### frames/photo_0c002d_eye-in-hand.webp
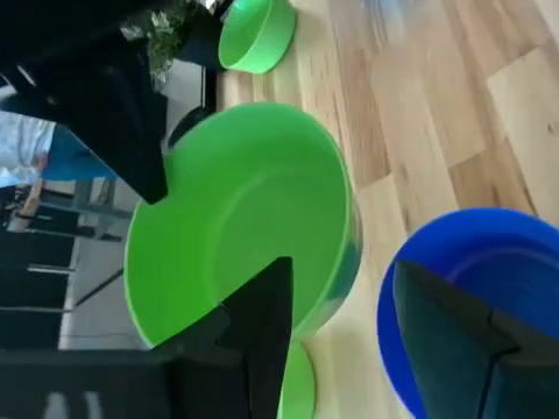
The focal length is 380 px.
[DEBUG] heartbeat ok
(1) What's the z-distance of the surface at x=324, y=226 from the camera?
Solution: It's 179 millimetres away.
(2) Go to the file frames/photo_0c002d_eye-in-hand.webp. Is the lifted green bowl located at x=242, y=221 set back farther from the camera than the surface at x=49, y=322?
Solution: Nope
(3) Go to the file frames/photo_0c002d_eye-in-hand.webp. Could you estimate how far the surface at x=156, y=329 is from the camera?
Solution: The camera is 170 millimetres from the surface at x=156, y=329.
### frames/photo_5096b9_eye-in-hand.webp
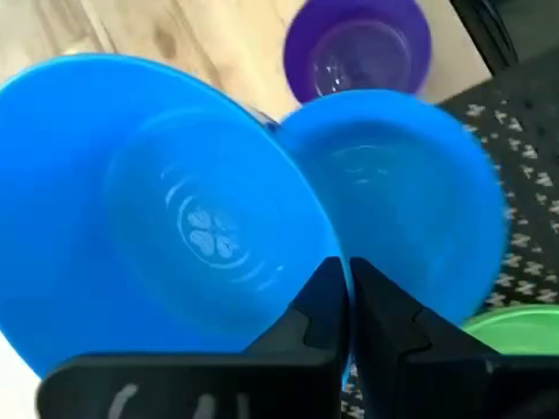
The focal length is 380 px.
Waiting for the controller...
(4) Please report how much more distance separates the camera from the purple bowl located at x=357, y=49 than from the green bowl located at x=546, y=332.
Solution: I'd say 166 millimetres.
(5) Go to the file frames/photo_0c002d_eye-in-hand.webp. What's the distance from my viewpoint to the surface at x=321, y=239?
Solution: I'd estimate 178 millimetres.
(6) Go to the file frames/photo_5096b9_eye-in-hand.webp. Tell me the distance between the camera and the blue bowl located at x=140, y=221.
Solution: Close to 155 millimetres.
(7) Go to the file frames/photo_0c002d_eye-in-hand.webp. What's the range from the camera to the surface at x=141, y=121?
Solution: That's 176 millimetres.
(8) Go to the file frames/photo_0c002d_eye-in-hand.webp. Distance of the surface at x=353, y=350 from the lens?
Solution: Looks like 289 millimetres.
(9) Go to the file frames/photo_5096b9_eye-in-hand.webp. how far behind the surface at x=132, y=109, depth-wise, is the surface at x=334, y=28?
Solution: Around 204 millimetres deeper.
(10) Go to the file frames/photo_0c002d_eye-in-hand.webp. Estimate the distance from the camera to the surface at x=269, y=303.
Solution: It's about 75 millimetres away.
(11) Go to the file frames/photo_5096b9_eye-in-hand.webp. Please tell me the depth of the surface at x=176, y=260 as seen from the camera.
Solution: Close to 156 millimetres.
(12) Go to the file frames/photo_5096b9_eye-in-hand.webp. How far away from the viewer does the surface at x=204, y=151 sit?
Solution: It's roughly 135 millimetres from the lens.
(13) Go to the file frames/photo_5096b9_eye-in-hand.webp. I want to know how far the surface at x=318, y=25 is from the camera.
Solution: That's 325 millimetres.
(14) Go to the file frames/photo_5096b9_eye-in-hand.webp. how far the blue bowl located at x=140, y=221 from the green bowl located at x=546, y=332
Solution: It comes to 202 millimetres.
